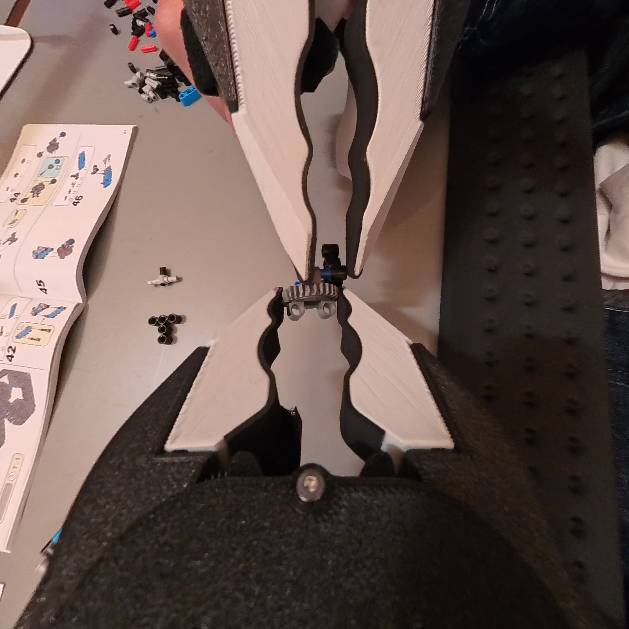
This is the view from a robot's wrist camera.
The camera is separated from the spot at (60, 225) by twenty-three centimetres.
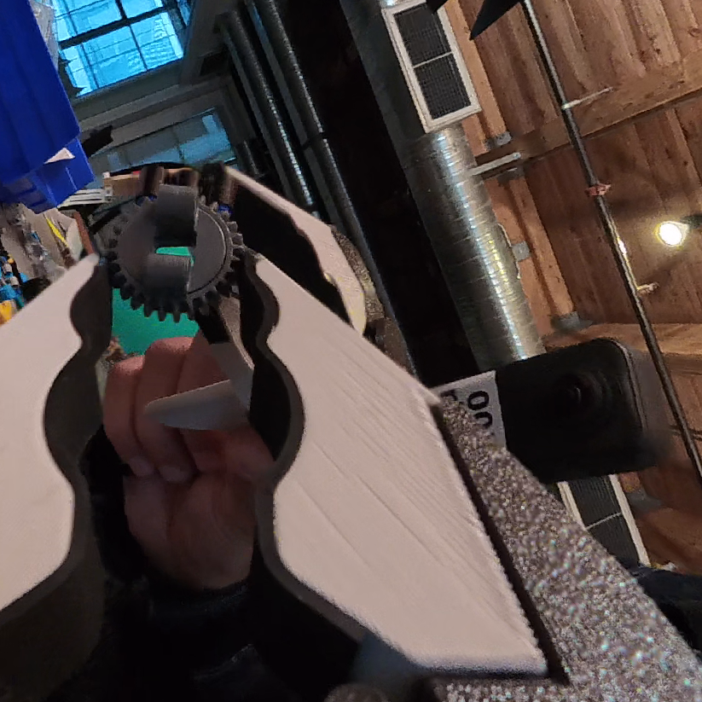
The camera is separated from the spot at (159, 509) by twenty-five centimetres.
